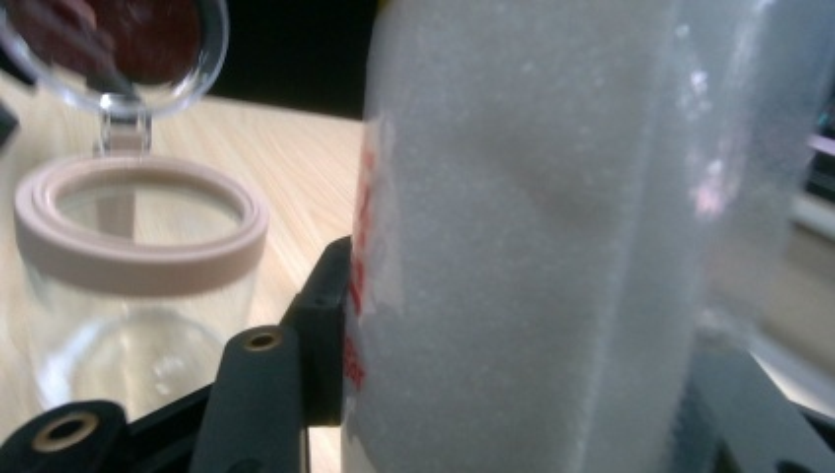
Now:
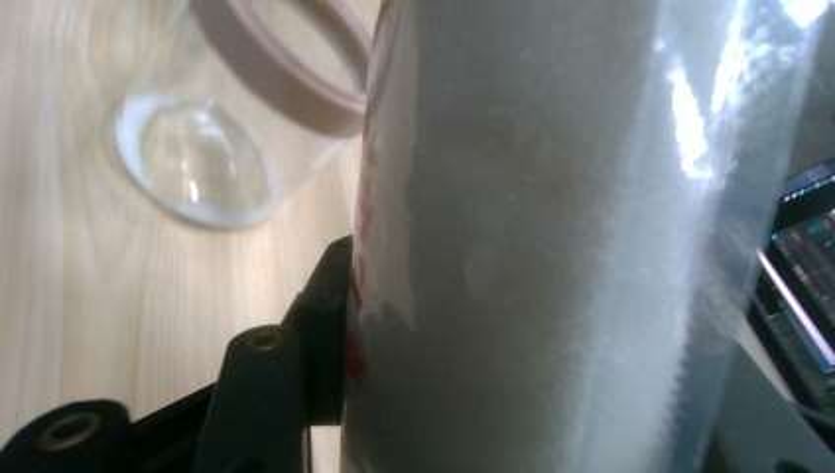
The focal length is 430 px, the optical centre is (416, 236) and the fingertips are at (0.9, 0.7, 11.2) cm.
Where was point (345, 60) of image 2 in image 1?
[229, 212]
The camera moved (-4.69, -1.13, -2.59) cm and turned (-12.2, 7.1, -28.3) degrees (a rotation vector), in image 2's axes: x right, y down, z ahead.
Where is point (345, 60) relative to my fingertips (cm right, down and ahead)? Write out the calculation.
Same point in image 1: (229, 212)
Lens distortion: small
Corrected for the turn = (229, 212) rotated by (12.2, -7.1, 28.3) degrees = (213, 4)
Shift in x = 213 - 345 = -132 px
Pixels from centre = 213 - 416 = -203 px
Depth = (focal length * move right - pixels from centre * move ahead) / shift = (430 * (-4.69) - (-203) * (-2.59)) / (-132) = (-2016.7 - 525.77) / (-132) = -2542.47 / (-132) = 19.3 cm
Right of the camera = (x - centre x) * depth / focal length = (345 - 416) * 19.3 / 430 = -3.2 cm
Down from the camera = (y - centre y) * depth / focal length = (60 - 236) * 19.3 / 430 = -7.9 cm
Offset = (right, down, depth) - fingertips = (-3.2, -7.9, 19.3) - (0.9, 0.7, 11.2) = (-4.1, -8.6, 8.1) cm
Between the fingers? no
